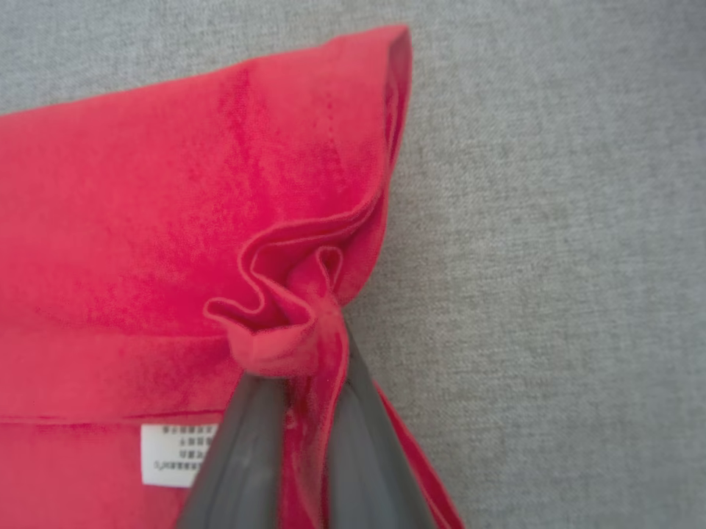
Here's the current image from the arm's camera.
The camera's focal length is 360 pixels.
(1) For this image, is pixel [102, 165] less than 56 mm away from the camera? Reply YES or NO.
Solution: NO
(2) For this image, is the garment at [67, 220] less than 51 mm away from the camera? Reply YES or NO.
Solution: NO
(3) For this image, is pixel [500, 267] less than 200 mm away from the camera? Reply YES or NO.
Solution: YES
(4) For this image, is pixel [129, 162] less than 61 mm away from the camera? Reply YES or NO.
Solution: NO
